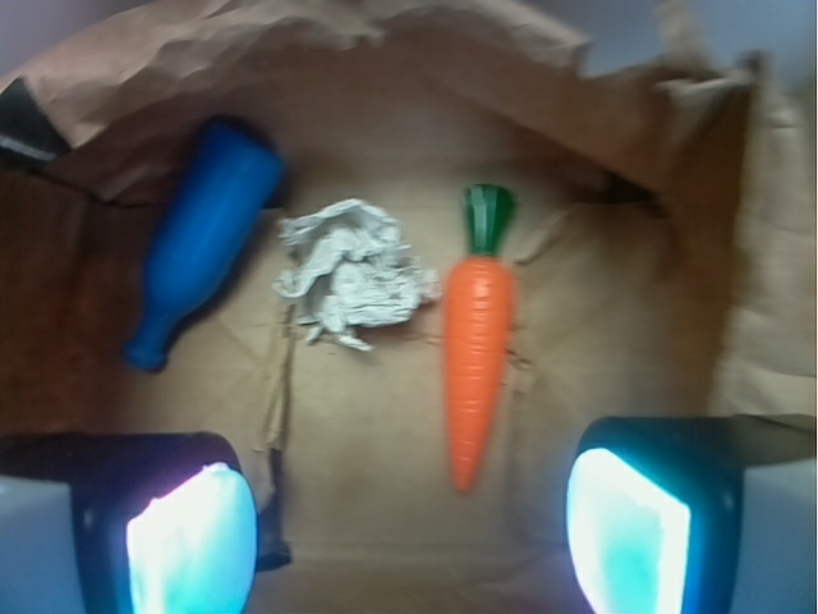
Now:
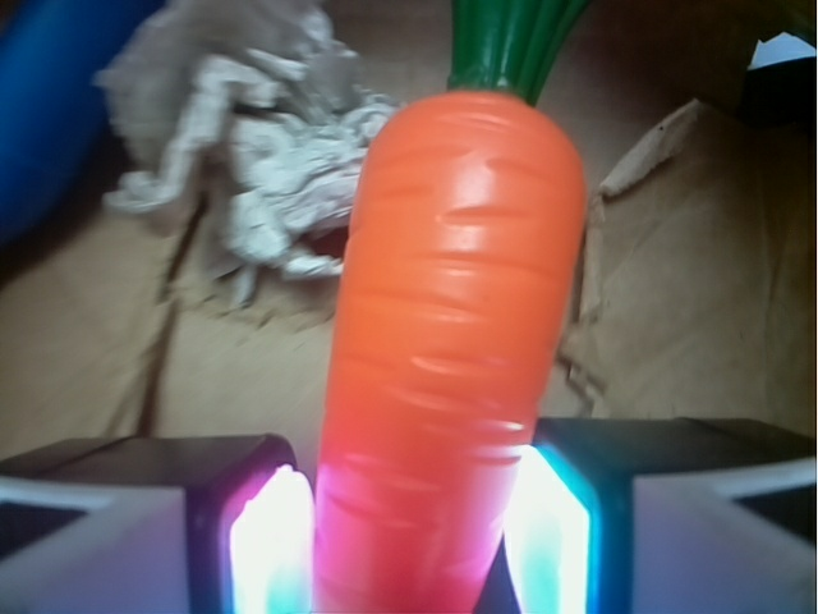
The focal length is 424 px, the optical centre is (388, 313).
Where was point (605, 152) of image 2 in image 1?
[525, 230]
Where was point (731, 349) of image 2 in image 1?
[604, 336]
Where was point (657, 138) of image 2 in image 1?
[547, 232]
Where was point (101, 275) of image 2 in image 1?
[247, 324]
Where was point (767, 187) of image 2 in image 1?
[625, 240]
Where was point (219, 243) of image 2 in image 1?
[314, 302]
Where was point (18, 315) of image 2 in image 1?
[198, 351]
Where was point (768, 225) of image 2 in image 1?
[625, 263]
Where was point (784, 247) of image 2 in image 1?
[634, 275]
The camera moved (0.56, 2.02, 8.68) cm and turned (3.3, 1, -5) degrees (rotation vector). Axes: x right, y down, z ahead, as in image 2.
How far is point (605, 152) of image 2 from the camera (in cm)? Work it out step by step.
In image 1: (525, 230)
Lens distortion: small
With the camera's turn undone = (525, 230) rotated by (-3.3, -1, 5) degrees = (521, 267)
Disparity in y = 267 - 152 = 115 px
Pixels from centre = 267 - 313 = -46 px
Depth = (focal length * move down - pixels from centre * move ahead) / disparity = (424 * 2.02 - (-46) * 8.68) / 115 = (856.48 - (-399.28)) / 115 = 1255.76 / 115 = 10.9 cm
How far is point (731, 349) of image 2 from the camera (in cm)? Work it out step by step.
In image 1: (604, 336)
Lens distortion: too large to triangulate
Depth by eye ~ 10.1 cm
